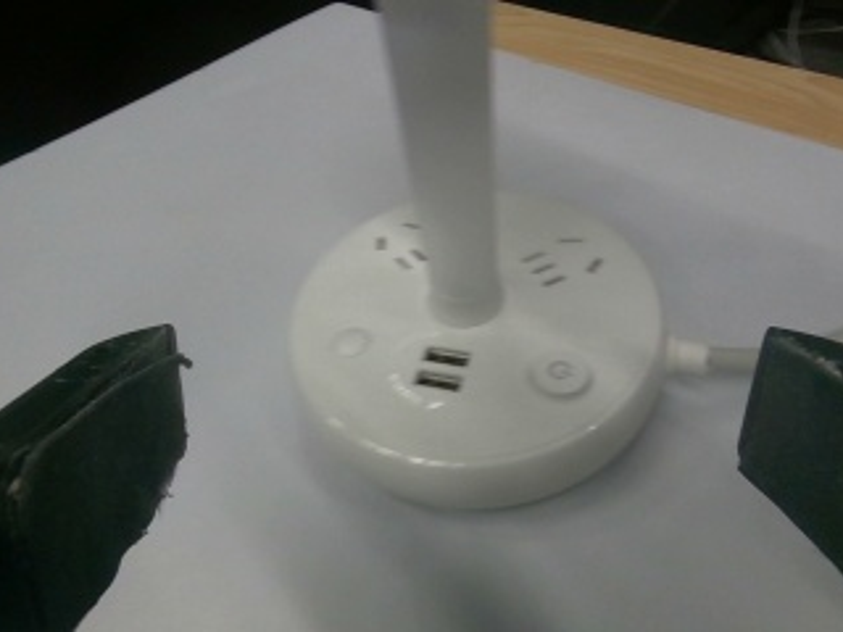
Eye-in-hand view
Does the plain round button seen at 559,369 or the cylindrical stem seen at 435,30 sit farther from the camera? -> The plain round button.
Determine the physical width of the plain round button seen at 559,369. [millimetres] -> 16 millimetres.
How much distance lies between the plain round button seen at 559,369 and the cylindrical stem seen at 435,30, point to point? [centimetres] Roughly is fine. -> 9 centimetres.
